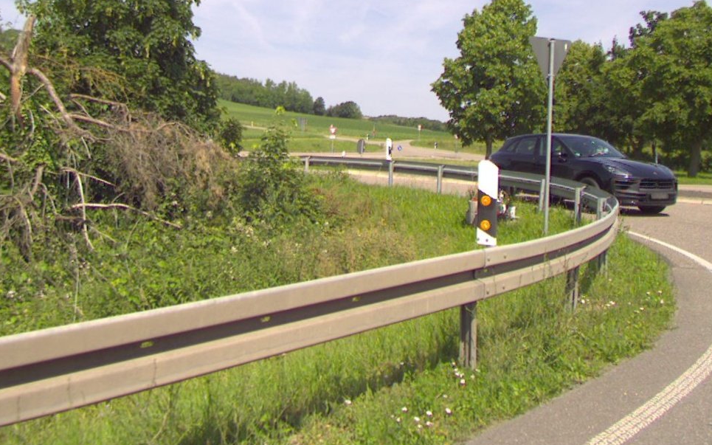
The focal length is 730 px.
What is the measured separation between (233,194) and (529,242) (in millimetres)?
5014

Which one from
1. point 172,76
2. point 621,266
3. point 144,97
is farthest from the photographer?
point 172,76

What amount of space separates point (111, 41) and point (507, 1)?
156 ft

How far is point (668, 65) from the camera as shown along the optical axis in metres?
45.0

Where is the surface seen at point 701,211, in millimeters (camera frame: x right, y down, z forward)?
(7252, -297, 16791)

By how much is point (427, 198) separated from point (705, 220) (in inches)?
212

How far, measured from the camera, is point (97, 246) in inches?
492

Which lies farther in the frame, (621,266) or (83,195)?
(83,195)

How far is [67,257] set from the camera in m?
11.2

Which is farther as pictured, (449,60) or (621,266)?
(449,60)

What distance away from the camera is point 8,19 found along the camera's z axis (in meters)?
14.7

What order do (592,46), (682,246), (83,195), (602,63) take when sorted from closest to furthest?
(682,246) < (83,195) < (602,63) < (592,46)

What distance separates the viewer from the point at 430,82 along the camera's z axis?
57211 mm

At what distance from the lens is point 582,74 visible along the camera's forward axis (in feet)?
219

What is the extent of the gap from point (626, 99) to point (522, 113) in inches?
301

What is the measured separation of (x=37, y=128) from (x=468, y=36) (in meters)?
47.8

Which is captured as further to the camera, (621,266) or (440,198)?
(440,198)

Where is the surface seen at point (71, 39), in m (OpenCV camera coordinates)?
(-6.18, -3.78, 14.98)

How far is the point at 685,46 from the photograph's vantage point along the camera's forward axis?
46133mm

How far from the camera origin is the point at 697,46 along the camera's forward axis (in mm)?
44912

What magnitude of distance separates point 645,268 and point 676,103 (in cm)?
3972

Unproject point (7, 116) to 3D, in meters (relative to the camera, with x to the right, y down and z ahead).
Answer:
(-5.63, -1.61, 11.16)

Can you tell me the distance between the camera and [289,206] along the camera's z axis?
11832mm
